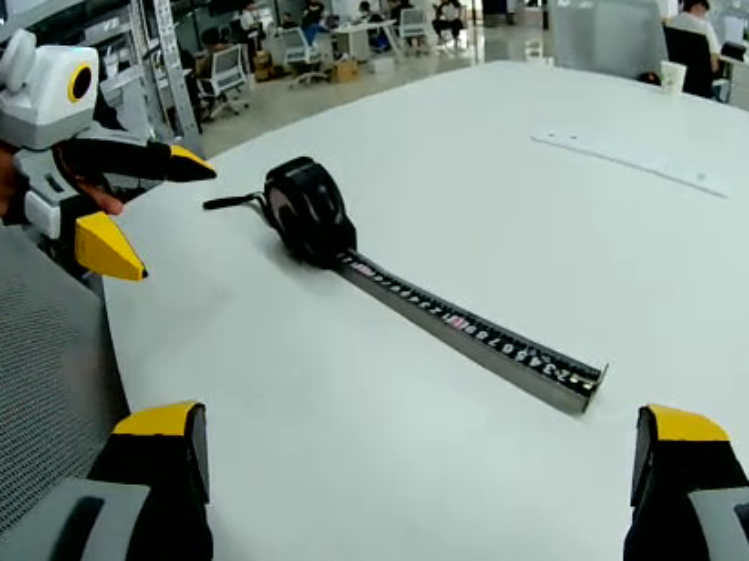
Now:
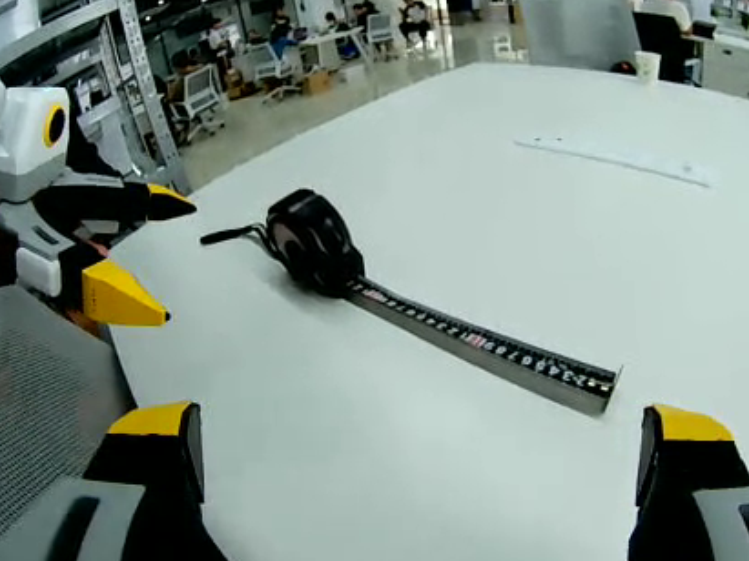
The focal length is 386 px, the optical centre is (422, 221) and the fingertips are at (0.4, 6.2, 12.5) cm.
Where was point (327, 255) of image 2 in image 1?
[318, 224]
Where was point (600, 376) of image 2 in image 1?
[584, 373]
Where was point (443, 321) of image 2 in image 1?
[427, 300]
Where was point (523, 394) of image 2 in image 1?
[503, 384]
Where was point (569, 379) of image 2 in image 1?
[550, 373]
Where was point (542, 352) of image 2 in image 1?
[525, 341]
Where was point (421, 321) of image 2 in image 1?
[406, 299]
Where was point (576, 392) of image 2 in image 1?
[557, 387]
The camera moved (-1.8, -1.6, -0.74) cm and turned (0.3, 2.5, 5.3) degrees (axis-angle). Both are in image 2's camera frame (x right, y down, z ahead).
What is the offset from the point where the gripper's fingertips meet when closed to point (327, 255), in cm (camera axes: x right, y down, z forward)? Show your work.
In image 1: (318, 224)
Lens distortion: small
Corrected for the turn = (318, 224) rotated by (-0.3, -2.5, -5.3) degrees = (301, 237)
Disparity in x = 301 - 327 = -26 px
Pixels from centre = 301 - 422 = -121 px
Depth = (focal length * move right - pixels from centre * move ahead) / disparity = (386 * (-1.8) - (-121) * (-0.74)) / (-26) = (-694.8 - 89.54) / (-26) = -784.34 / (-26) = 30.2 cm
Right of the camera ≈ -7.6 cm
Down from the camera ≈ 2.8 cm
Offset = (right, down, depth) - fingertips = (-7.6, 2.8, 30.2) - (0.4, 6.2, 12.5) = (-8.0, -3.4, 17.7) cm
If I closed now, would that point be between the fingertips? no
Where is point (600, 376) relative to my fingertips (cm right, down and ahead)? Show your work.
In image 1: (584, 373)
Lens distortion: too large to triangulate
Depth ≈ 20.9 cm
Right of the camera ≈ 11.1 cm
Down from the camera ≈ 9.7 cm
Offset = (right, down, depth) - fingertips = (11.1, 9.7, 20.9) - (0.4, 6.2, 12.5) = (10.7, 3.5, 8.4) cm
If I closed now, would that point be between the fingertips? no
